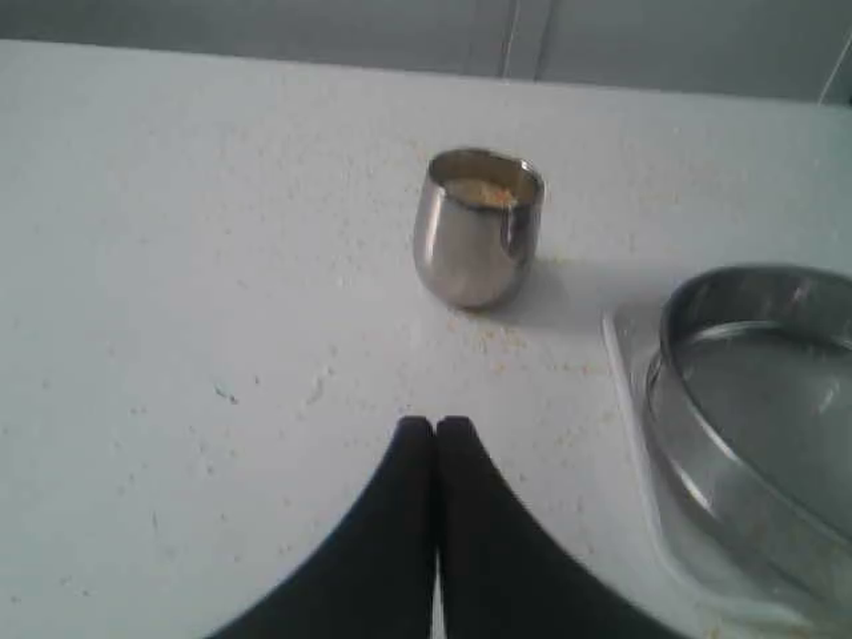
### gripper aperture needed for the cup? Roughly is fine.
roughly 7 cm

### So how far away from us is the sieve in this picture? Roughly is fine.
I'd estimate 35 cm.

